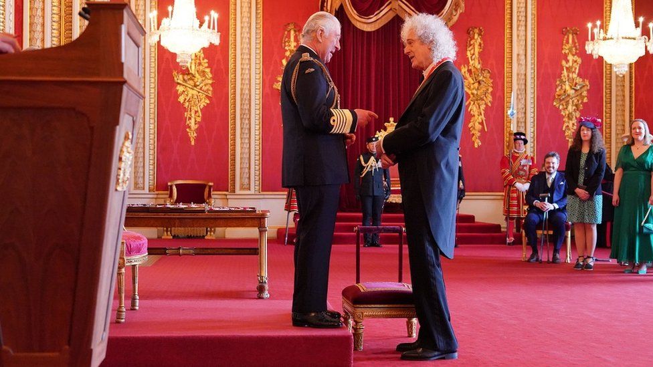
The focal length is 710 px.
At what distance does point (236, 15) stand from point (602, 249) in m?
6.53

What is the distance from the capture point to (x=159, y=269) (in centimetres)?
701

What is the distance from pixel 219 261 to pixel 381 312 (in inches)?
184

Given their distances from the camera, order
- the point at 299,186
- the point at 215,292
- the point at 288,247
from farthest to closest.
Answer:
the point at 288,247 → the point at 215,292 → the point at 299,186

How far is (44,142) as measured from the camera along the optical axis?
1.84 metres

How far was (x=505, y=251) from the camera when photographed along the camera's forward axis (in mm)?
9539

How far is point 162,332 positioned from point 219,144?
27.9ft

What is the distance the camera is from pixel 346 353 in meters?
2.94

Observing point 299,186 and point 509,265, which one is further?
point 509,265

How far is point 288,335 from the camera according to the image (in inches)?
115

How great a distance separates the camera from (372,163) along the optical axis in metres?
9.83

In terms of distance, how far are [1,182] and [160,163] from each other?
31.2 ft

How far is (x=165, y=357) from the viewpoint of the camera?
2.89 metres

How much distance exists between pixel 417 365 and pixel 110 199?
170 cm

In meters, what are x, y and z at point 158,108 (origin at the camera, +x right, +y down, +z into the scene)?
(-2.64, -1.18, 11.14)

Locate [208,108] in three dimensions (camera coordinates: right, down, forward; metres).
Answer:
(-1.88, -1.19, 11.27)

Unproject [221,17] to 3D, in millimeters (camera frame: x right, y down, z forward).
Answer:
(-1662, -2633, 11250)

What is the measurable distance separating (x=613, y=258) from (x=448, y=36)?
453 centimetres

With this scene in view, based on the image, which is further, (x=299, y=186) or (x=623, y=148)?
(x=623, y=148)

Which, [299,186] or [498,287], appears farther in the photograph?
[498,287]

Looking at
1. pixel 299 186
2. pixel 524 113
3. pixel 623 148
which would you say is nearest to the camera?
pixel 299 186

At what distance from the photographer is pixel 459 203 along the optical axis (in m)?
11.1

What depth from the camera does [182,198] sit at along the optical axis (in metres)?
10.9
